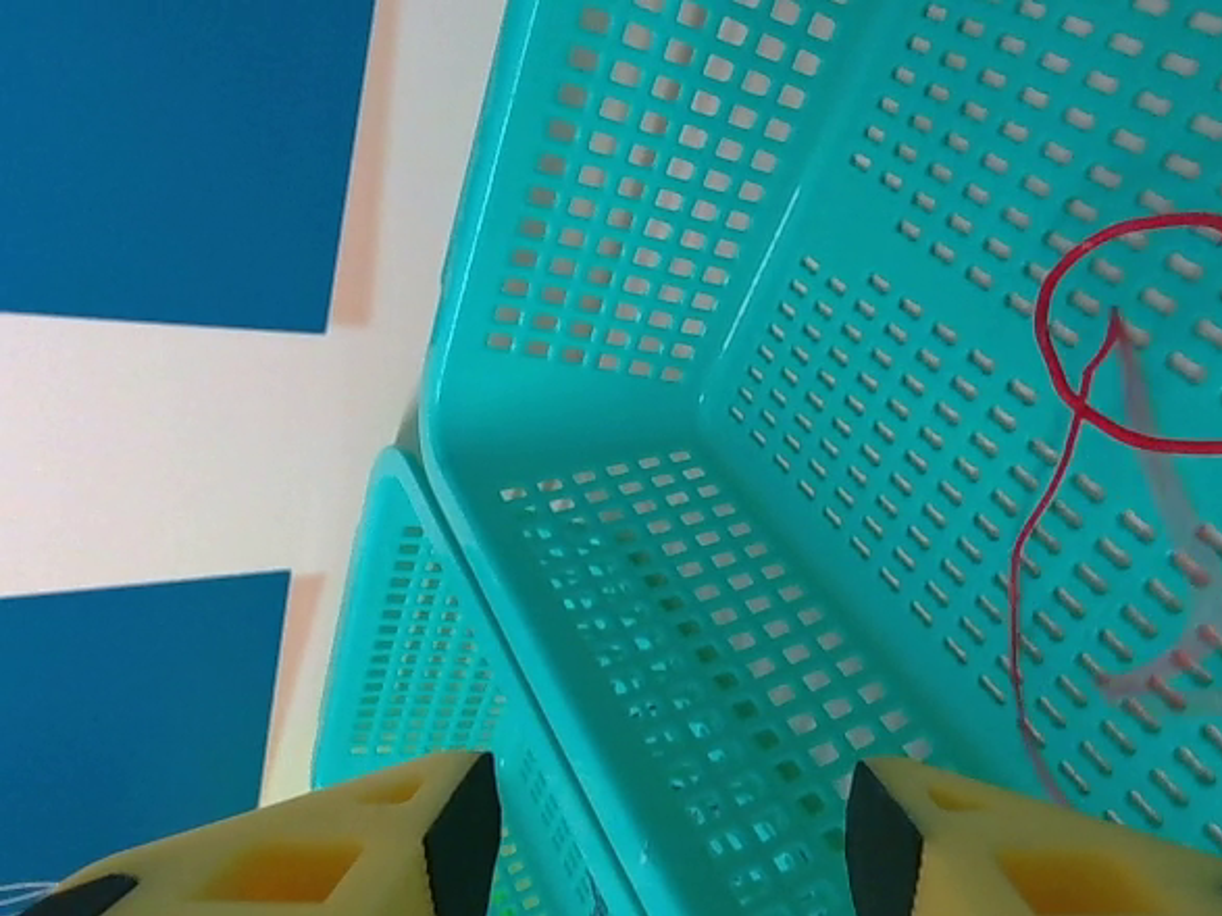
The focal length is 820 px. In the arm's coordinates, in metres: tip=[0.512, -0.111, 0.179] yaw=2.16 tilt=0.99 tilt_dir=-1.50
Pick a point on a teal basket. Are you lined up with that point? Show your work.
Teal basket: pixel (742, 417)
Going straight down, the gripper lands at: (1212, 631)
Offset right in the image ≈ -0.159 m
Offset up in the image ≈ 0.056 m
Image right, in the arm's axes = (cos(yaw), sin(yaw)) = (cos(2.16), sin(2.16)) = (-0.556, 0.831)
Image up, in the arm's axes = (-sin(yaw), cos(yaw)) = (-0.831, -0.556)
Move = offset right · image right + offset up · image up = -0.159 · (-0.556, 0.831) + 0.056 · (-0.831, -0.556) = (0.042, -0.163) m
New position = tip + move = (0.512, -0.111) + (0.042, -0.163) = (0.554, -0.274) m
Length of the move = √(0.042² + (-0.163)²) = 0.168 m
Lined up (within 0.02 m)? 0.168 ≥ 0.02, so no
